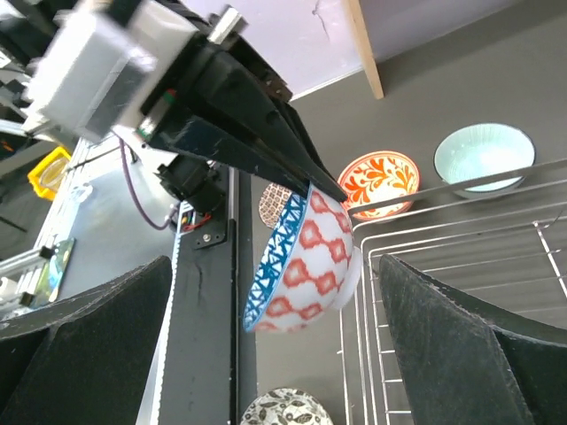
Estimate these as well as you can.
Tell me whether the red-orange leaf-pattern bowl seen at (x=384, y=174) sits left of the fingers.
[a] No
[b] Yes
[a] No
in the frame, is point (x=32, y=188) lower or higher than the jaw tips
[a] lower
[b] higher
[b] higher
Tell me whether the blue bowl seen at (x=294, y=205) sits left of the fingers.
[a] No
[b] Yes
[a] No
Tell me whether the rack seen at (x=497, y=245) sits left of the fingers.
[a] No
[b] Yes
[a] No
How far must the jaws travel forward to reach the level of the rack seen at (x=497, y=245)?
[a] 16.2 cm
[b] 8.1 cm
[a] 16.2 cm
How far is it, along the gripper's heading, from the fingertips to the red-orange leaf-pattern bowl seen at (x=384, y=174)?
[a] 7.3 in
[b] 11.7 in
[b] 11.7 in
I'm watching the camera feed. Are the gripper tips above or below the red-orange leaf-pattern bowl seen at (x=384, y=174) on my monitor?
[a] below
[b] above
[a] below
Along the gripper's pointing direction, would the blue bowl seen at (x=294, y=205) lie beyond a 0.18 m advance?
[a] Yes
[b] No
[b] No
